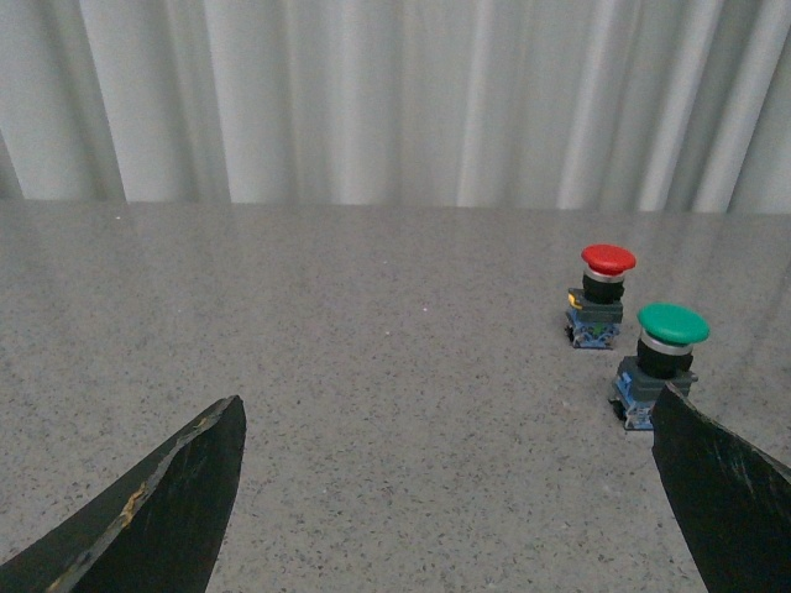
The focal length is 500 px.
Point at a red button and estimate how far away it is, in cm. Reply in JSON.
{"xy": [611, 260], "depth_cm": 35.1}
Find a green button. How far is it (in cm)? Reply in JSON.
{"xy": [674, 324], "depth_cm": 27.7}
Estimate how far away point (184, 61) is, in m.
0.626
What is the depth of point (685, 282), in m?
0.489
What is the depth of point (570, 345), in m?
0.390
